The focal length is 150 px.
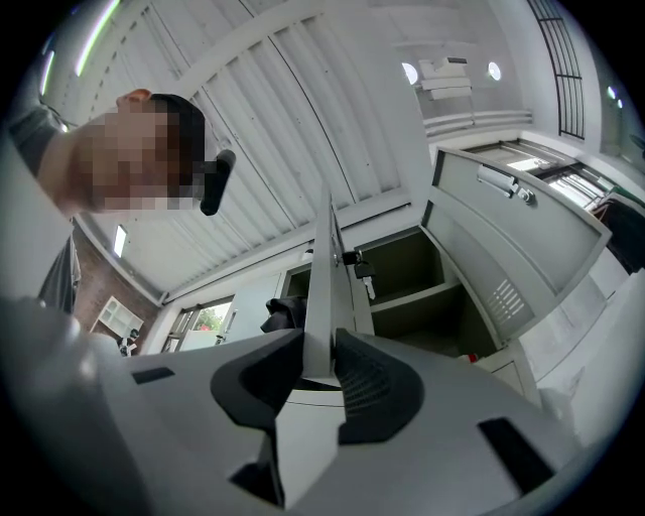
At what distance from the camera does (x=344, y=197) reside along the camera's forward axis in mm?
1534

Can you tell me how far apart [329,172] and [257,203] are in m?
0.839

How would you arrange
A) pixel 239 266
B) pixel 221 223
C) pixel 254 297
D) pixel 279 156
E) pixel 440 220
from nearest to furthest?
pixel 440 220 → pixel 254 297 → pixel 279 156 → pixel 221 223 → pixel 239 266

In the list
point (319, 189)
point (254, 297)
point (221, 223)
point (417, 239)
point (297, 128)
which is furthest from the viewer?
point (221, 223)

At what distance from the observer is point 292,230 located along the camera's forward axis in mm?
1803

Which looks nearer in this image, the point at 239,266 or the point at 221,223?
the point at 221,223

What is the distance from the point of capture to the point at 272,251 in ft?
5.823

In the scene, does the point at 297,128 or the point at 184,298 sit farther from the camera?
the point at 184,298

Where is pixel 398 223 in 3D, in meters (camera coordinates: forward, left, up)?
(1.280, -0.689, 0.289)

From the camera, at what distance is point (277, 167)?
1.336m

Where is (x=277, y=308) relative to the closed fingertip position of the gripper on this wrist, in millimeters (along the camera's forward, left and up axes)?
(348, 133, -116)

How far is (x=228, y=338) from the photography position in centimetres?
50.2

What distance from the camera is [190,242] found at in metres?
1.917

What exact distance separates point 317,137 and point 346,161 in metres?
0.340

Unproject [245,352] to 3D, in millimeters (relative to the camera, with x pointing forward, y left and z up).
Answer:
(64, 38, -48)

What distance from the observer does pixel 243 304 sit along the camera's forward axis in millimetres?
619

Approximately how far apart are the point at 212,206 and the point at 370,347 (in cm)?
24.8

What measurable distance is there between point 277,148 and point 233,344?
1.587m

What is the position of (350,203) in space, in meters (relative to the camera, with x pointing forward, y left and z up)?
(1.576, -0.300, 0.560)

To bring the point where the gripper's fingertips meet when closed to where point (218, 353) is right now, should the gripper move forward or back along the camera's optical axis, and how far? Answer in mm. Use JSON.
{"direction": "back", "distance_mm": 50}

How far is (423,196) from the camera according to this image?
120.9 cm

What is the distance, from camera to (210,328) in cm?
201.8

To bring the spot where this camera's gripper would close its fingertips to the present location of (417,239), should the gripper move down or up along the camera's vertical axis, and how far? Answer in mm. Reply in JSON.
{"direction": "up", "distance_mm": 111}

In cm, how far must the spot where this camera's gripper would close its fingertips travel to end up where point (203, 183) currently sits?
22.5

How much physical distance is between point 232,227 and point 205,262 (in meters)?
1.044

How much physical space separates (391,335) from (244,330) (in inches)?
21.11

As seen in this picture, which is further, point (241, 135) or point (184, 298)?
point (184, 298)
